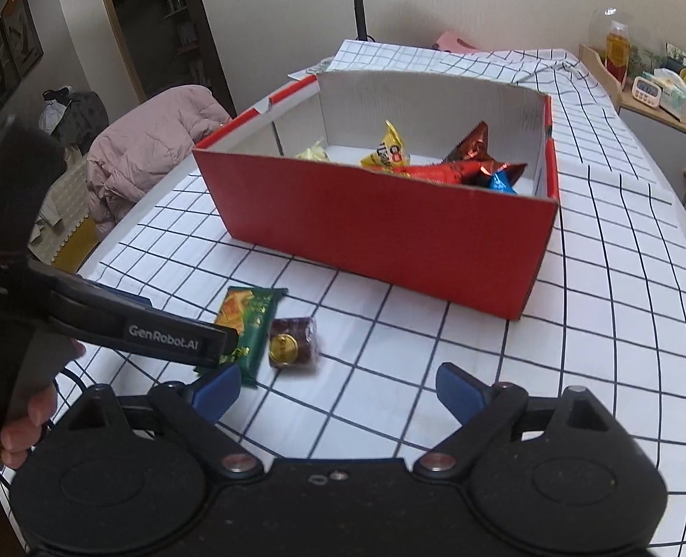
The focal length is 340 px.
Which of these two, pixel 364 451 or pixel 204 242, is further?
pixel 204 242

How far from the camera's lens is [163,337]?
13.4 centimetres

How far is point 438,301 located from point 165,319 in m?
0.187

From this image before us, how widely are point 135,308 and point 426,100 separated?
34.6 cm

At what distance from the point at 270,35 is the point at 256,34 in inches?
2.37

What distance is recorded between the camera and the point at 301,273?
11.20 inches

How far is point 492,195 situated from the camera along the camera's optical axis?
0.153m

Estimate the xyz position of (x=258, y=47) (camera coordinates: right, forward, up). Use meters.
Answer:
(-0.303, 0.976, 0.836)

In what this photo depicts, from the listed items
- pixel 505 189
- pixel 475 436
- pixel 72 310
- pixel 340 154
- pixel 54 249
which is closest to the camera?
pixel 475 436

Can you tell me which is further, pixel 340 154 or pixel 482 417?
pixel 340 154

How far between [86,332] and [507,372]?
9.28 inches

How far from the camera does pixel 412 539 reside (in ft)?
0.124

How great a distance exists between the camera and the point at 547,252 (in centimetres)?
25.8

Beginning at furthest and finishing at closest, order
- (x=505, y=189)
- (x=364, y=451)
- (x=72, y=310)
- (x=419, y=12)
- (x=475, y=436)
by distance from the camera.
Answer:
1. (x=419, y=12)
2. (x=505, y=189)
3. (x=364, y=451)
4. (x=72, y=310)
5. (x=475, y=436)

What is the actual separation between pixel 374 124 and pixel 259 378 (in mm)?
319

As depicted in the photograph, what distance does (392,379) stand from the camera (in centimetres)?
21.0

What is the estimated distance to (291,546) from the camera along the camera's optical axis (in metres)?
0.037

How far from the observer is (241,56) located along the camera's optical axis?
1.020m

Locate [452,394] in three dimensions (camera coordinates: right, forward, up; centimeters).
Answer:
(4.1, 11.5, -4.3)

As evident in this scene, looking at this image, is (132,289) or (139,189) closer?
(132,289)

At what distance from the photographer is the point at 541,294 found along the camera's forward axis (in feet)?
0.761

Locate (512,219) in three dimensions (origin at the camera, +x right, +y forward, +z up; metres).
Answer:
(0.088, 0.158, 0.031)

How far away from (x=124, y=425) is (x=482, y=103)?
37.9cm
